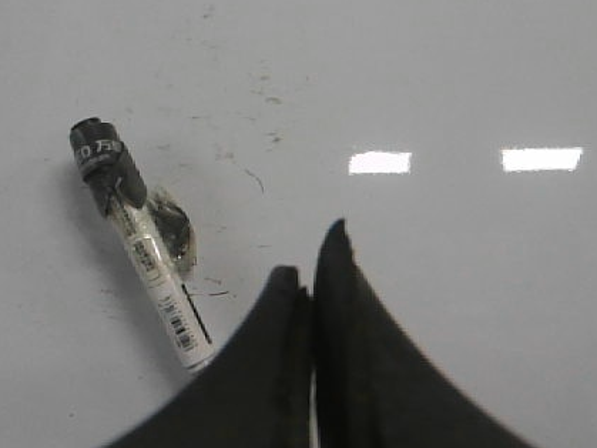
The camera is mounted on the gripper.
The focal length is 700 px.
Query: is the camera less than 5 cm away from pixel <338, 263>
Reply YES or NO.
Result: NO
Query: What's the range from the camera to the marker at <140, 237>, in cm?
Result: 29.9 cm
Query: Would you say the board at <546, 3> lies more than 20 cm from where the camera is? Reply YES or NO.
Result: YES
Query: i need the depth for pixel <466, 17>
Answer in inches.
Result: 12.6 in
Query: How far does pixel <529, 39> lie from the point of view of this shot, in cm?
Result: 32.1 cm
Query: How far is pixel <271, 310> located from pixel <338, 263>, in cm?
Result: 1.3 cm
